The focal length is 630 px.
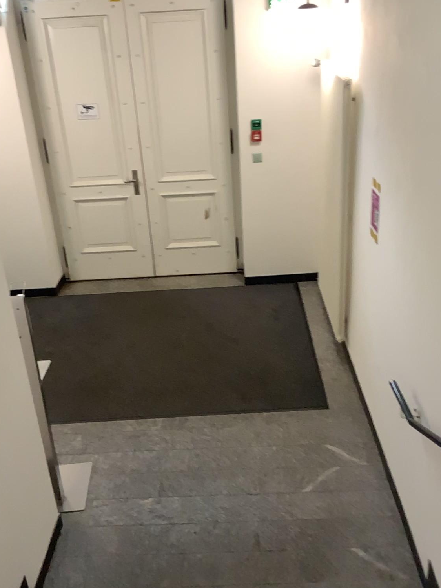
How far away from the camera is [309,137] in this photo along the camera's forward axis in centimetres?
446

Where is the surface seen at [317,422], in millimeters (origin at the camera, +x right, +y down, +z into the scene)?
(657, 863, 4261)

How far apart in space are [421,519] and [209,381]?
208 cm

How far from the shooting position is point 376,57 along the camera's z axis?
3249 mm

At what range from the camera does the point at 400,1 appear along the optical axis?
275 cm

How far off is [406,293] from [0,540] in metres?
2.16

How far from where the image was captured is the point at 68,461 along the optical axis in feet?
13.3

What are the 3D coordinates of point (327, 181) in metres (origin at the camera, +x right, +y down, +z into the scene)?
(0.77, -0.81, 4.46)

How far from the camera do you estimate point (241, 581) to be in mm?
3167

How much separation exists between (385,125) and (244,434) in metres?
2.17

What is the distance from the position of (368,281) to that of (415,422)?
44.8 inches

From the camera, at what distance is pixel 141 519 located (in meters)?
3.61

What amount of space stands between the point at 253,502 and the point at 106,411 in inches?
52.1

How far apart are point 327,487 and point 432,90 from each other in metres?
2.36

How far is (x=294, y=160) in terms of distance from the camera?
15.2 feet

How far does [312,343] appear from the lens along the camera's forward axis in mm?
4989

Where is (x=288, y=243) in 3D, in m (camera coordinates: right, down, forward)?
(0.54, -0.40, 4.97)

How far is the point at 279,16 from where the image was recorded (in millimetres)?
4246
